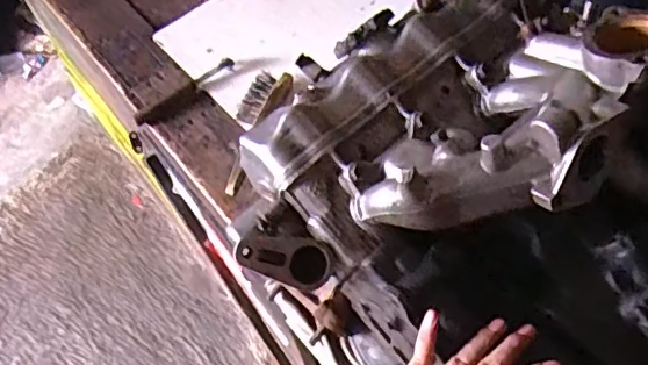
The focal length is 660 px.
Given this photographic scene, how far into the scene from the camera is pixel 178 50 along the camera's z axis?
1.034m

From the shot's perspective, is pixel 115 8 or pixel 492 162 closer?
pixel 492 162

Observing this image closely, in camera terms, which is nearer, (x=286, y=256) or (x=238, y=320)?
(x=286, y=256)

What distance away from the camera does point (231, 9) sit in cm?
106.6

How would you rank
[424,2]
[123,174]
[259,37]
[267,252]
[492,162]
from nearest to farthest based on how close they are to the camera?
[492,162] → [267,252] → [424,2] → [259,37] → [123,174]

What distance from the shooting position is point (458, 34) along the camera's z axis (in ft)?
1.891

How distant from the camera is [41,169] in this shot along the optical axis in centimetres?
182.7

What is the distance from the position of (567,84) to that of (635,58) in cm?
5.3

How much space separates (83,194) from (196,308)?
1.514 feet

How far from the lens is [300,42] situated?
1002mm

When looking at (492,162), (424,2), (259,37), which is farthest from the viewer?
(259,37)

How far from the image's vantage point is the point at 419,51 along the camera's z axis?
56.8 centimetres

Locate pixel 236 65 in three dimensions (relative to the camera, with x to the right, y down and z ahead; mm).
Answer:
(-132, -176, 992)

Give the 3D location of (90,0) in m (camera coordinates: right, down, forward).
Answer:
(-0.405, -0.315, 1.138)

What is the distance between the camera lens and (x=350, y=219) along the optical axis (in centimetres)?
52.2

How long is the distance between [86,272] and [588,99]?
1378 mm

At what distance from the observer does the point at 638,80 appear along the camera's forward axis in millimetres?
466

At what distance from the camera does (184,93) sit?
985mm

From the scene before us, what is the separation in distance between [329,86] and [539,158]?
0.644ft

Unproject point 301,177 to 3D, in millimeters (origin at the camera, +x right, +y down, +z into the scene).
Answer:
(-18, -4, 529)

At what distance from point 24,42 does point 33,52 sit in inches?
1.54

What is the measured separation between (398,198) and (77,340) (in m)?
1.247

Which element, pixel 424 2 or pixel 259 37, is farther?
pixel 259 37
